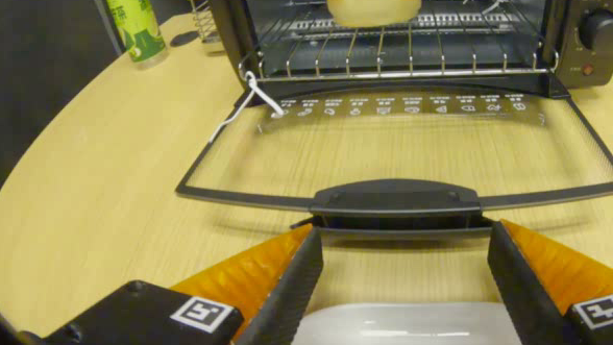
Query: What's the z-distance of the spot at (234, 241) from the camera? No need to be exact.
Result: 22 cm.
Query: In this photo, does the spot at (285, 319) lie less than 20 cm from the point the shot was taken from?
Result: yep
Query: Could you estimate how much farther the spot at (198, 226) is from the camera than the spot at (418, 286)? No need to be exact.
Result: 7 cm behind.
Query: If I'm looking through this camera, how far away is the spot at (438, 106)? No need to be exact.
Result: Approximately 26 cm.
Query: Calculate the distance from the spot at (198, 226) to the spot at (418, 286). No need to be exact.
Result: My estimate is 15 cm.
Query: Could you estimate how far the spot at (338, 194) is from the camera? No need to be exact.
Result: Looks like 17 cm.
Query: I need the actual distance from the spot at (338, 194) to the spot at (234, 241), not the on-screen one. No need to be exact.
Result: Estimated: 9 cm.
Query: Let me know the depth of the spot at (523, 28). No need to be exact.
Result: The camera is 22 cm from the spot at (523, 28).
